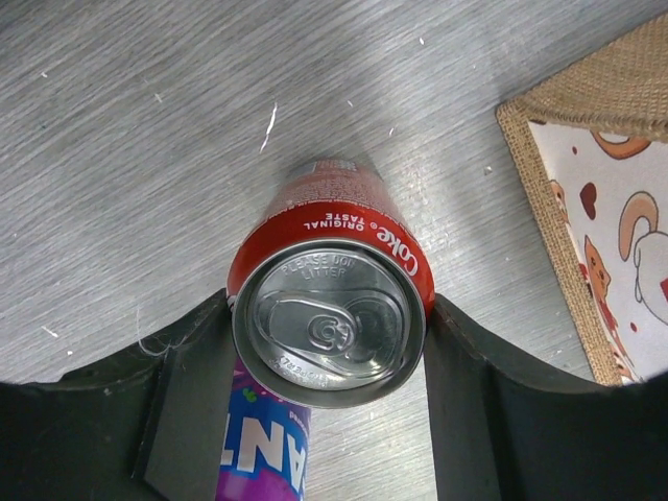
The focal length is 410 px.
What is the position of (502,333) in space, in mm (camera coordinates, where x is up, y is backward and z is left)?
(-49, -245, -102)

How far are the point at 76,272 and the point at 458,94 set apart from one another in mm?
231

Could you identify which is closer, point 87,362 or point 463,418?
point 463,418

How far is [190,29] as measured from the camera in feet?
0.619

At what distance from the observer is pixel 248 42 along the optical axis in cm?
19.1

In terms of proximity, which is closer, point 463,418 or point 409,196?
point 463,418

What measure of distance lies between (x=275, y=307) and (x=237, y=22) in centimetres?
14.5

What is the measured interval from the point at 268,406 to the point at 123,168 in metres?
0.143

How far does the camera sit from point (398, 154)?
0.685 feet

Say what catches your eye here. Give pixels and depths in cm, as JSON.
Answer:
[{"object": "Coke can", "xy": [339, 214], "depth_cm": 11.5}]

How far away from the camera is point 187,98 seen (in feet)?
0.656

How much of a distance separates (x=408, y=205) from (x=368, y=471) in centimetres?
19.4

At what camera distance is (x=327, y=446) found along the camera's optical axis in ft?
0.918

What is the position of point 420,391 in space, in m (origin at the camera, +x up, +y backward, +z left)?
(-0.090, -0.262, -0.055)

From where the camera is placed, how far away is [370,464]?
0.286 meters

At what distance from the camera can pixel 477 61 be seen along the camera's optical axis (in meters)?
0.192

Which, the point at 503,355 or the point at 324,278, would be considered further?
the point at 324,278

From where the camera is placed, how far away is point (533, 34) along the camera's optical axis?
0.188 m
